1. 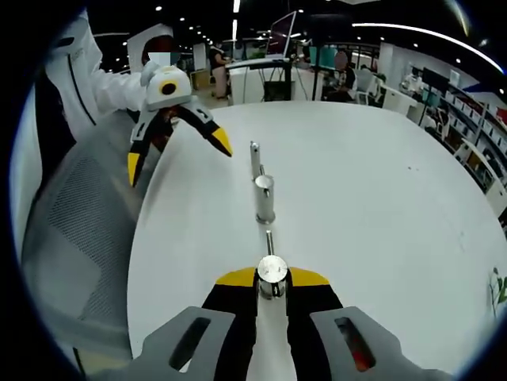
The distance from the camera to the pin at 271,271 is 10.4 cm.
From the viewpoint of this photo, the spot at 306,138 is 36.7 cm away.
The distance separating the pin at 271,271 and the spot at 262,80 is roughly 210.0 cm.
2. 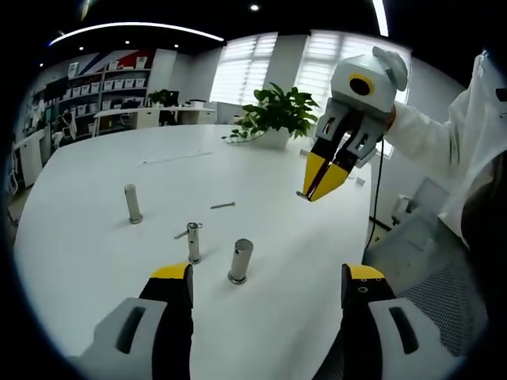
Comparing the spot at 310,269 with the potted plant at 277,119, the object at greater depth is the potted plant at 277,119.
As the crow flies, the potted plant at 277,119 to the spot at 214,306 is 82.0 cm.
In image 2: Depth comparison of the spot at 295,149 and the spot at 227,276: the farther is the spot at 295,149.
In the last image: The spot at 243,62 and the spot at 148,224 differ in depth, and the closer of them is the spot at 148,224.
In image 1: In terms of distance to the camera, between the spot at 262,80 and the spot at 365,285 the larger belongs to the spot at 262,80.
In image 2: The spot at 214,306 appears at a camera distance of 15.4 cm.
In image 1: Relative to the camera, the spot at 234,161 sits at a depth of 30.8 cm.
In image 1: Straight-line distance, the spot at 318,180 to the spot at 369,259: 14.9 cm.
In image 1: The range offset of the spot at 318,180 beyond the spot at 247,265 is 9.2 cm.
